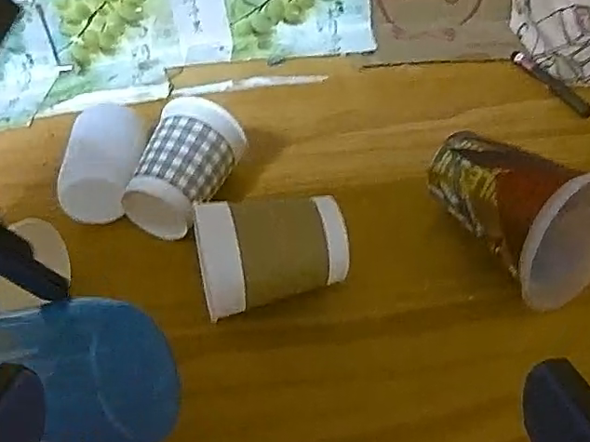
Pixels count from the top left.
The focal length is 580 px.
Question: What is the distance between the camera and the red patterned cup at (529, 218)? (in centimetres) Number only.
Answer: 28.6

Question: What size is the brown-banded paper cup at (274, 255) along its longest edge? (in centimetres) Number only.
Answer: 8.5

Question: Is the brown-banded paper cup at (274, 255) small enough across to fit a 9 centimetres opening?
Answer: yes

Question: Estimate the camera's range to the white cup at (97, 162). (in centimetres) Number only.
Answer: 40.0

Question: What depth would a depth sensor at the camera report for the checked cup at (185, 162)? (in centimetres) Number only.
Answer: 38.1

